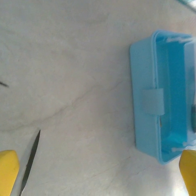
**Give me the fingertip distance to the case at (161, 102). A rough figure will do.**
About 23 centimetres

